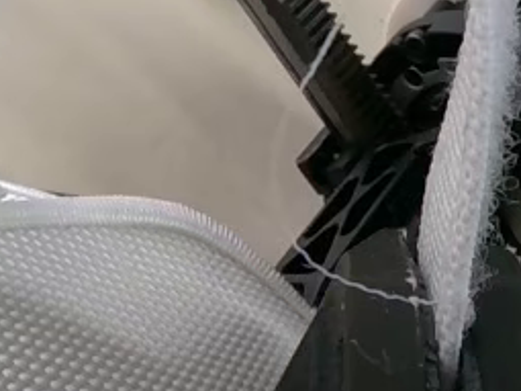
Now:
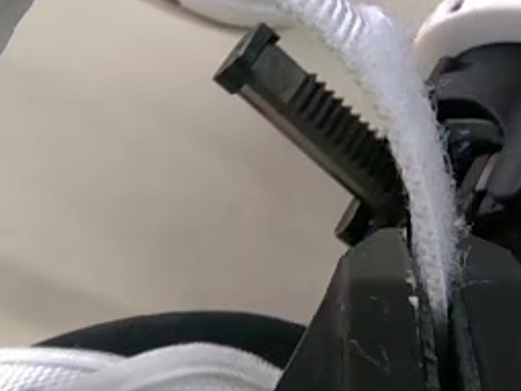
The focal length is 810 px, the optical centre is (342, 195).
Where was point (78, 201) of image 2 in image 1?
[2, 87]
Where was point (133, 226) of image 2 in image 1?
[58, 127]
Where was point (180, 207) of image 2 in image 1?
[111, 122]
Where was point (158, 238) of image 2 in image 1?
[83, 145]
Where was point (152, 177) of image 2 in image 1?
[86, 85]
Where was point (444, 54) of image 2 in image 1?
out of view
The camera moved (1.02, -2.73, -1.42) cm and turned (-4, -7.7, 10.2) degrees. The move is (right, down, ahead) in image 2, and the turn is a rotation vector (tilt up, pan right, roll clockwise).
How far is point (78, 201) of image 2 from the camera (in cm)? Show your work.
Match in image 1: (2, 87)
Lens distortion: small
With the camera's turn undone = (2, 87) rotated by (4, 7.7, -10.2) degrees = (103, 86)
Shift in y = 86 - 201 = -115 px
Pixels from centre = 86 - 195 = -109 px
Depth = (focal length * move down - pixels from centre * move ahead) / shift = (810 * (-2.73) - (-109) * (-1.42)) / (-115) = (-2211.3 - 154.78) / (-115) = -2366.08 / (-115) = 20.6 cm
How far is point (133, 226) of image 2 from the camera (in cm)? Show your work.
Match in image 1: (58, 127)
Lens distortion: small
With the camera's turn undone = (58, 127) rotated by (4, 7.7, -10.2) degrees = (161, 114)
Shift in y = 114 - 226 = -112 px
Pixels from centre = 114 - 195 = -81 px
Depth = (focal length * move down - pixels from centre * move ahead) / shift = (810 * (-2.73) - (-81) * (-1.42)) / (-112) = (-2211.3 - 115.02) / (-112) = -2326.32 / (-112) = 20.8 cm
